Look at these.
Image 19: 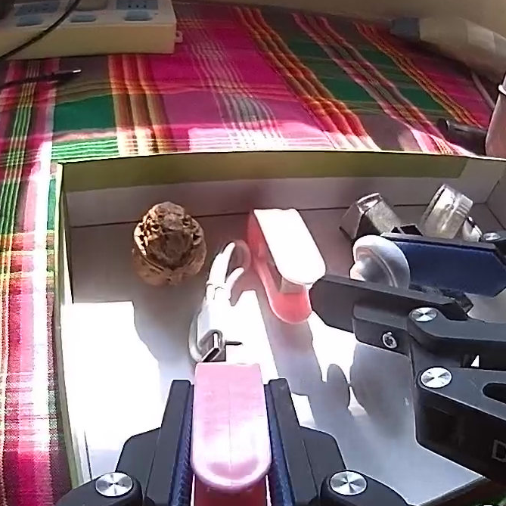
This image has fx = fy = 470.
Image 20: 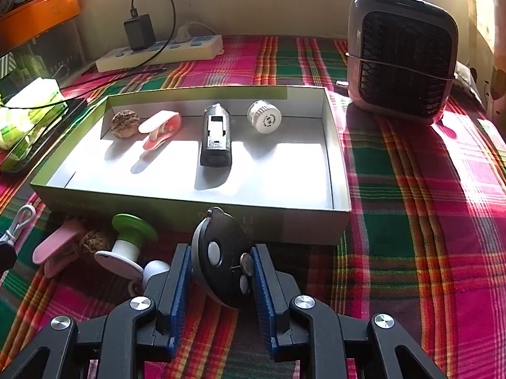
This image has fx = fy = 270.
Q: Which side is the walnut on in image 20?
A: Left
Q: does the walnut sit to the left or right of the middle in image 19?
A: Left
